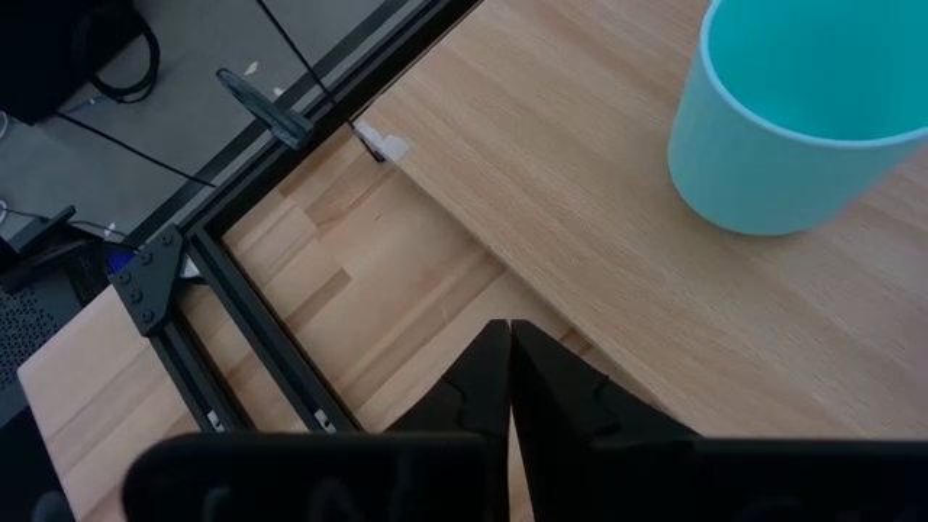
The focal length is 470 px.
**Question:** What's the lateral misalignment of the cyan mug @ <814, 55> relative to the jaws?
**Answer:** Right: 13.8 cm.

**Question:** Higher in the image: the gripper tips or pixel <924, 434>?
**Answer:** The gripper tips.

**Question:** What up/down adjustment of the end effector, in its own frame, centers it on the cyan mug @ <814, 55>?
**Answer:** Up: 7.2 cm.

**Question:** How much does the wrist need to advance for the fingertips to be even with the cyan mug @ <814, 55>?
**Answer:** 12.1 cm.

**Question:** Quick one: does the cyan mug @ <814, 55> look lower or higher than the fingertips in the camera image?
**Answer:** Higher.

